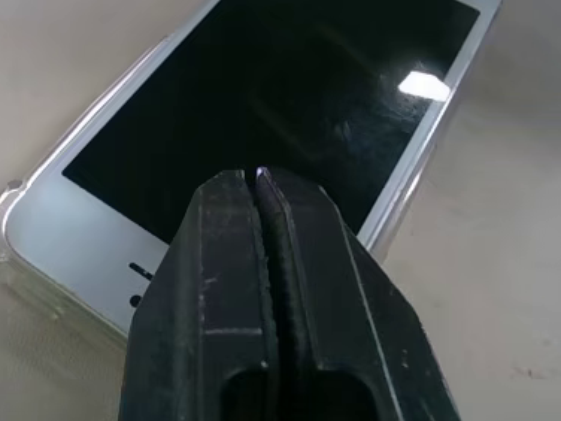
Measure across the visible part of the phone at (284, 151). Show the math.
Physical span ≈ 5.9 cm
Opposite edges: (170, 36), (379, 247)
Span in the image = √((379 - 170)² + (247 - 36)²) = 297 px
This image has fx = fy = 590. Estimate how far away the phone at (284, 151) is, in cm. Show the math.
Distance from the camera = focal length · physical span / span in the image = 590 · 5.9 / 297 = 11.7 cm
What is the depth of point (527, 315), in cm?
10.6
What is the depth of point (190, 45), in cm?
12.3
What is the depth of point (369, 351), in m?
0.06
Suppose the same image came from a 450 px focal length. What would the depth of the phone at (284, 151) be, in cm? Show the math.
Distance from the camera = focal length · physical span / span in the image = 450 · 5.9 / 297 = 8.9 cm
